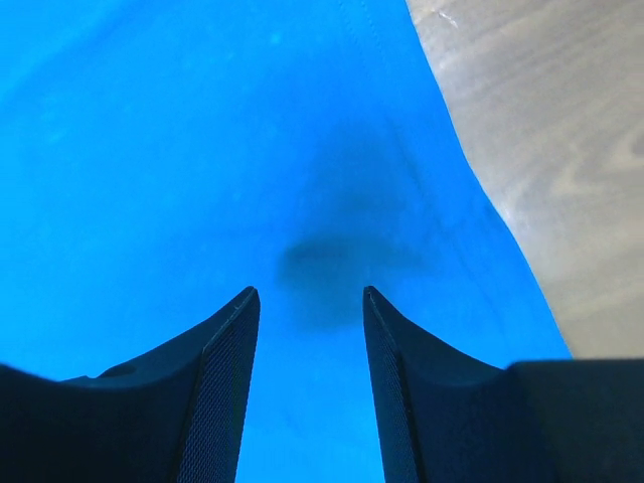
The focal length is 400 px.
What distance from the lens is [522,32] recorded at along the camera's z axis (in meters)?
0.136

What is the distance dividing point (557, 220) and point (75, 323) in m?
0.217

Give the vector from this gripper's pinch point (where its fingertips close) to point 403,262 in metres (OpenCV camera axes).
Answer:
(0.039, -0.012, 0.015)

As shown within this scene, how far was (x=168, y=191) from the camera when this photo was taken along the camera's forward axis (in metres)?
0.162

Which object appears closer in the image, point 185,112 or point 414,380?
point 414,380

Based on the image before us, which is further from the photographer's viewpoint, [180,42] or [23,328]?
[23,328]

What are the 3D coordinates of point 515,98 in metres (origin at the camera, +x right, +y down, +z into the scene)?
(0.069, -0.053, 0.142)

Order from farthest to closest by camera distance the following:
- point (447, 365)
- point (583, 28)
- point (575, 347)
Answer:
point (575, 347) → point (583, 28) → point (447, 365)

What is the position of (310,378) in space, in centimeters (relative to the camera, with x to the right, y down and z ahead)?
(-0.7, 6.4, 18.5)

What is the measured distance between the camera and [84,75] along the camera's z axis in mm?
150

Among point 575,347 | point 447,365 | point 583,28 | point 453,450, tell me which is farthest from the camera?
point 575,347

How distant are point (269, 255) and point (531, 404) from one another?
13.9cm

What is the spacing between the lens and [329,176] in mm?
156

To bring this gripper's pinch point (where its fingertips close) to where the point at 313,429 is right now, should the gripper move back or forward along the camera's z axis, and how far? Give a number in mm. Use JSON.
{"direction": "forward", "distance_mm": 45}

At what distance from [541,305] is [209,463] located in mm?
144

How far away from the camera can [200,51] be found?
5.69 inches

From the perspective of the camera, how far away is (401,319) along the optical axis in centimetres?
11.0

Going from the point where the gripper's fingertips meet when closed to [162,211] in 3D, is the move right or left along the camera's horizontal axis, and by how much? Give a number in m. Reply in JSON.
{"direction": "left", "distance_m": 0.062}

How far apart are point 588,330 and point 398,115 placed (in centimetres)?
12.3

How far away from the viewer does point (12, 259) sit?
177 millimetres

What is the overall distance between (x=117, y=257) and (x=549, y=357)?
0.645ft

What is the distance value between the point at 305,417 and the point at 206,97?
151 mm

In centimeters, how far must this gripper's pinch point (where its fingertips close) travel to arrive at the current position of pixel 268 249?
3.1

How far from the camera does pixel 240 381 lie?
4.65 inches

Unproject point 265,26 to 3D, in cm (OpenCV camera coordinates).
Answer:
(-2.1, -7.8, 14.0)

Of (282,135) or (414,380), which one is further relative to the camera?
(282,135)

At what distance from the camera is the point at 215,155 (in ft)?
0.512
